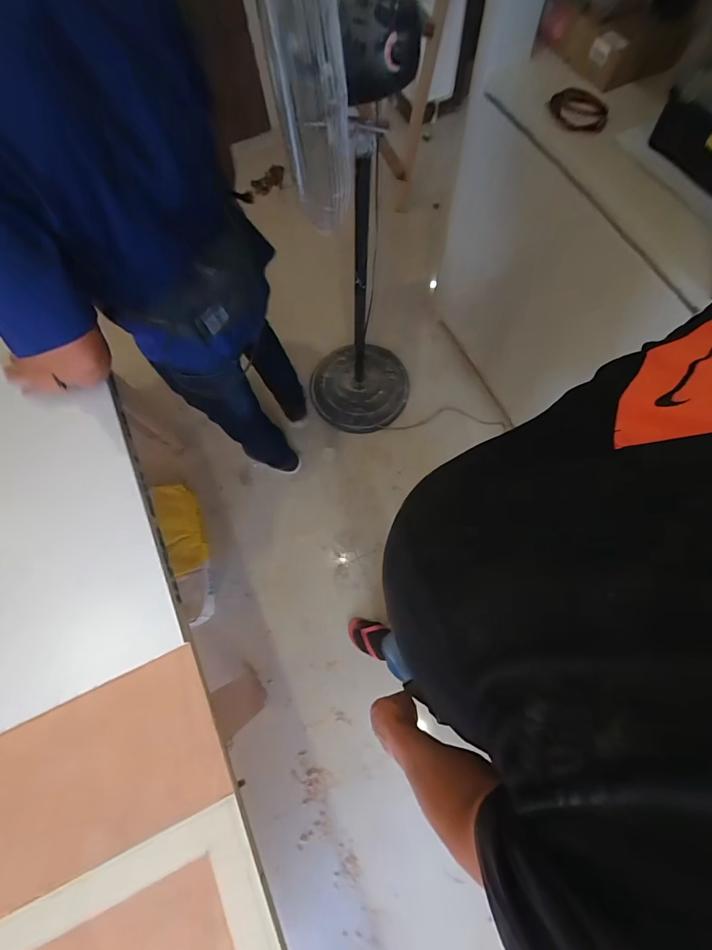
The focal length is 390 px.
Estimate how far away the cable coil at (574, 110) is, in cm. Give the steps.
Opposite edges: (548, 109), (608, 109)
Real size: about 14.2 cm
Apparent size = 608 - 548 = 60 px
Depth = focal length * real size / apparent size = 390 * 14.2 / 60 = 92.3 cm
